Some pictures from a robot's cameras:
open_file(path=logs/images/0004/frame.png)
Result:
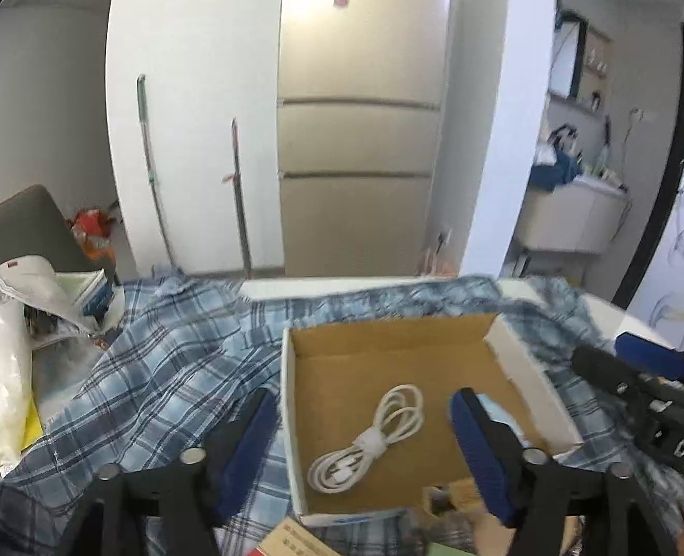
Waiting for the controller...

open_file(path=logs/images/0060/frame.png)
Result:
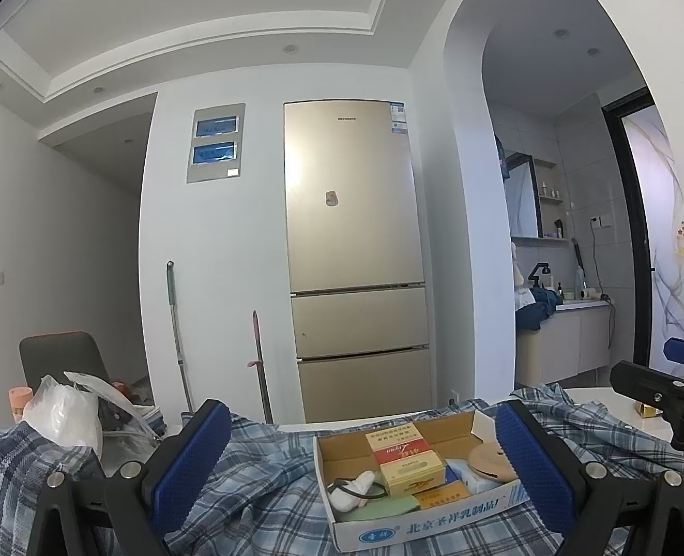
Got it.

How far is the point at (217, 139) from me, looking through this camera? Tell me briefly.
The point at (217, 139) sits about 1.665 meters away.
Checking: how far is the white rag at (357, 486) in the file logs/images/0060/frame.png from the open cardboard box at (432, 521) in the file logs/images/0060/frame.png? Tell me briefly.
Estimated: 0.078 meters.
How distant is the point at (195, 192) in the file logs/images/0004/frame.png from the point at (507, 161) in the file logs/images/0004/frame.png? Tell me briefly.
About 1.440 meters, straight-line.
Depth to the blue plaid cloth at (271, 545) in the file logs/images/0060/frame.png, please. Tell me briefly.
0.209 meters, roughly.
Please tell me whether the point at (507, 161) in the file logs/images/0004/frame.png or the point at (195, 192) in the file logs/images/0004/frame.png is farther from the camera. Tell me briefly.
That's the point at (195, 192) in the file logs/images/0004/frame.png.
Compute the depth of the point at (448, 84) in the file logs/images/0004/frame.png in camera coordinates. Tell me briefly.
The depth is 1.307 meters.
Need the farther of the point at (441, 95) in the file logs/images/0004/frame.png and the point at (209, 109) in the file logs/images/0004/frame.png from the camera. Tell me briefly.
The point at (209, 109) in the file logs/images/0004/frame.png is further.
